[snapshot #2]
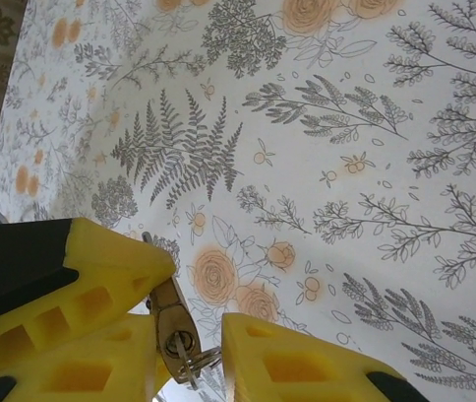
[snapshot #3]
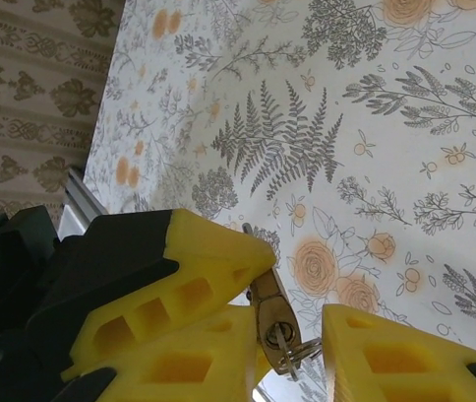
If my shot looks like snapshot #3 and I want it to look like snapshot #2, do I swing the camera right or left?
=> right
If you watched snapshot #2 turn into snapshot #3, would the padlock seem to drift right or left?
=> right
